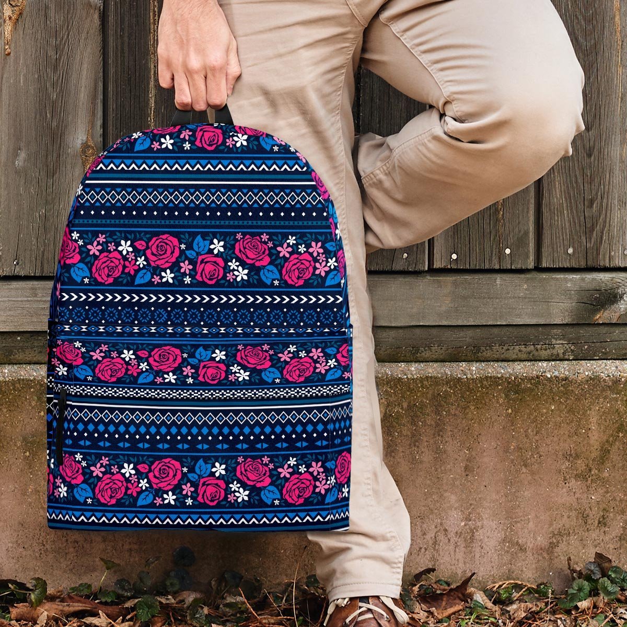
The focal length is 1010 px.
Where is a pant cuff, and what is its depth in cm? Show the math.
Position in the image: (364, 590)
Edges: (326, 591), (400, 589)
Apparent span = √((400 - 326)² + (591 - 589)²) = 74 px
Actual span ≈ 8.8 cm
Depth = focal length × actual span / apparent span = 1010 × 8.8 / 74 = 120.1 cm
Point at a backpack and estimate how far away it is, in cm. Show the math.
Position in the image: (200, 339)
Edges: (194, 527), (204, 123)
Apparent span = √((204 - 194)² + (527 - 123)²) = 404 px
Actual span ≈ 46.0 cm
Depth = focal length × actual span / apparent span = 1010 × 46.0 / 404 = 115.0 cm
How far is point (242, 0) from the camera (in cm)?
118.7
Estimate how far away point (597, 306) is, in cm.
154.3
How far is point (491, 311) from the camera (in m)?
1.52
